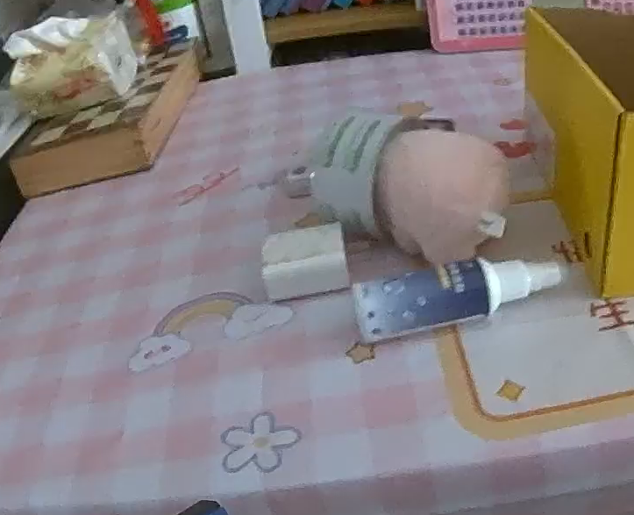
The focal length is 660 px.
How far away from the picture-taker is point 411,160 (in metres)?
0.38

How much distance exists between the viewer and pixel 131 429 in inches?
13.32

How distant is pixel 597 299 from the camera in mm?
353

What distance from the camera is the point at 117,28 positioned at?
655mm

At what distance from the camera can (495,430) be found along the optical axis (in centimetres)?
29.2

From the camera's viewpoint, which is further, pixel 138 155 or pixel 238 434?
pixel 138 155

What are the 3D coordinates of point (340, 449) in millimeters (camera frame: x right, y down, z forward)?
(10, 90, 302)

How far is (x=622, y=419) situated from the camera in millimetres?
281

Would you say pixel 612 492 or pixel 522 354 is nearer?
pixel 612 492

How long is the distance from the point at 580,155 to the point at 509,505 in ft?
0.68

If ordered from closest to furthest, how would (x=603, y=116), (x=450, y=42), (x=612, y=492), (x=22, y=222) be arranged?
(x=612, y=492)
(x=603, y=116)
(x=22, y=222)
(x=450, y=42)

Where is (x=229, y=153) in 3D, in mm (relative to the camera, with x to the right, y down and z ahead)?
(-82, -95, 593)

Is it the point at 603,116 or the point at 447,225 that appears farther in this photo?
the point at 447,225

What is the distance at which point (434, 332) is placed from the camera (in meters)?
0.35

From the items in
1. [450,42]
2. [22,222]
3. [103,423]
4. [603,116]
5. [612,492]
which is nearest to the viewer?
[612,492]

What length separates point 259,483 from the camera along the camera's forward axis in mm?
294

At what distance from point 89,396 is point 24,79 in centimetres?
39.7

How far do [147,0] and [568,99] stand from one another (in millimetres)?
576

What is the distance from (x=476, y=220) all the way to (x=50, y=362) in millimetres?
281

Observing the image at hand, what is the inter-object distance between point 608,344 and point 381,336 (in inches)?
4.82

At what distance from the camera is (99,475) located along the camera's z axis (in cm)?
31.6

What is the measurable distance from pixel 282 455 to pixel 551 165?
0.28 m

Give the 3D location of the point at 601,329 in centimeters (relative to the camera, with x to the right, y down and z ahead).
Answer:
(15.5, 3.8, 33.3)
